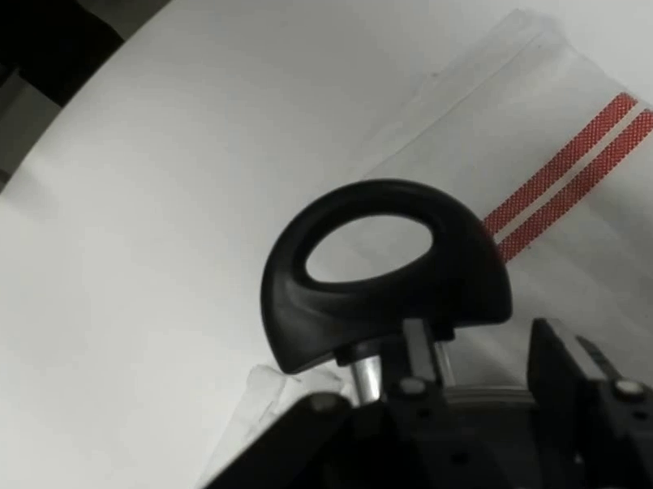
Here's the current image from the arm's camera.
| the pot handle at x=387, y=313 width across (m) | 0.051 |
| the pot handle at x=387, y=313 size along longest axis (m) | 0.079 |
